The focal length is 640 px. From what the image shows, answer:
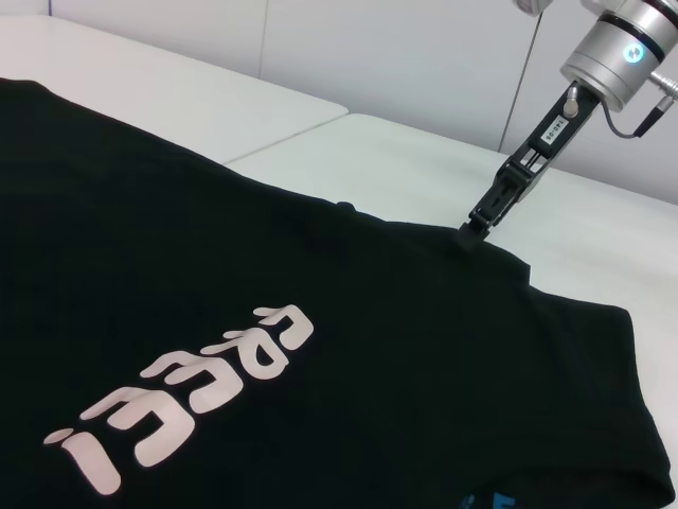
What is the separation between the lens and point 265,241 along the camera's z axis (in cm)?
49.1

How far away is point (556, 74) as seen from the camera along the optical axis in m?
0.77

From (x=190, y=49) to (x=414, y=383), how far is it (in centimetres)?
74.6

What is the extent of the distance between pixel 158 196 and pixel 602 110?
53.8 centimetres

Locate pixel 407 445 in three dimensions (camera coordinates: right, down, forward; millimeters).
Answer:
(39, 95, 328)

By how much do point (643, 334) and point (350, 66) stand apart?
0.55m

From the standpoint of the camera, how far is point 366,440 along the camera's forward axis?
0.33 meters

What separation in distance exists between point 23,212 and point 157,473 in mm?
261

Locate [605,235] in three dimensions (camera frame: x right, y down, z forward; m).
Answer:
(0.266, -0.022, 0.632)

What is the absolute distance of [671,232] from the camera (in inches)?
26.27

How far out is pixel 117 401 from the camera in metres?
0.32

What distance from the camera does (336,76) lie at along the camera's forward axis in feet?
2.91

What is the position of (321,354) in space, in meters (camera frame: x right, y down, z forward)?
(-0.006, 0.057, 0.383)

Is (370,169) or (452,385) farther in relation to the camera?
(370,169)

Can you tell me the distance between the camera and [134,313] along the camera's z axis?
15.19 inches

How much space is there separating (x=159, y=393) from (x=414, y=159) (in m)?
0.49

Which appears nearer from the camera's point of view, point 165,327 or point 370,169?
point 165,327

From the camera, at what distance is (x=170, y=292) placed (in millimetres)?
412

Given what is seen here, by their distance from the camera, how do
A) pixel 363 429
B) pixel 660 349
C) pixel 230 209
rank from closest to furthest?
pixel 363 429, pixel 660 349, pixel 230 209

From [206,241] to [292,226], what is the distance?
0.244 ft

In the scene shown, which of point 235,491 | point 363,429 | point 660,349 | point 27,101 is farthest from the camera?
point 27,101

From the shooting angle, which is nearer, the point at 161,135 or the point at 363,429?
the point at 363,429

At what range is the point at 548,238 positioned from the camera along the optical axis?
602mm
